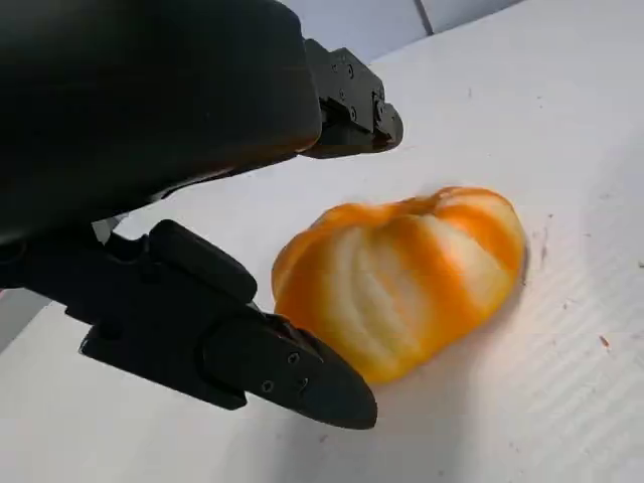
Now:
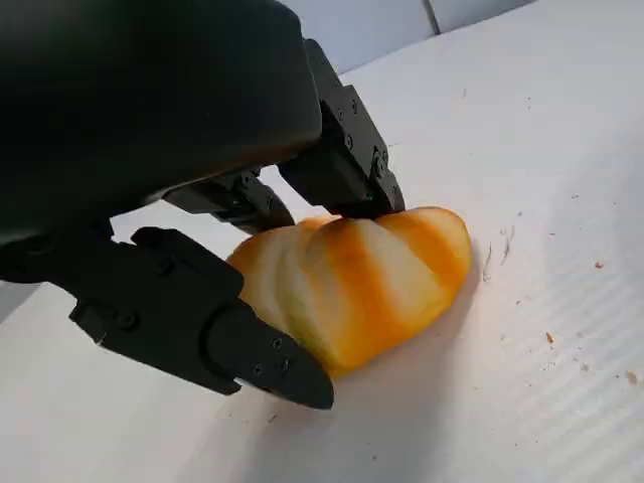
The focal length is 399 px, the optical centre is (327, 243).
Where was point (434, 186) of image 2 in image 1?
hidden
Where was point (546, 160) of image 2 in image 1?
[569, 160]
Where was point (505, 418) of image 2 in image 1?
[572, 425]
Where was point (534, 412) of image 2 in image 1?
[602, 418]
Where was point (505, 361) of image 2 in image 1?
[562, 367]
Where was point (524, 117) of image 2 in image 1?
[538, 116]
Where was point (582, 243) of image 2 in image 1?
[621, 243]
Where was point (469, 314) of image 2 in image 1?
[515, 320]
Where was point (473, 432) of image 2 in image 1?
[541, 441]
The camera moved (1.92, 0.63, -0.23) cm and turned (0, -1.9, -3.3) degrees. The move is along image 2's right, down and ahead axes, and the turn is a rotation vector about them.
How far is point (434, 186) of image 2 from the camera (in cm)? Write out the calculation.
Match in image 1: hidden, so can't triangulate
Depth ≈ 20.8 cm
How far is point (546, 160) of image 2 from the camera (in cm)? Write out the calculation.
Match in image 1: (569, 160)
Lens distortion: small
Corrected for the turn = (569, 160) rotated by (0, 1.9, 3.3) degrees = (592, 173)
Parallax in x = 592 - 546 = 46 px
Pixels from centre = 592 - 327 = 265 px
Depth = (focal length · move right - pixels from centre · move ahead) / parallax = (399 · 1.92 - 265 · (-0.23)) / 46 = (766.08 - (-60.95)) / 46 = 827.03 / 46 = 18.0 cm
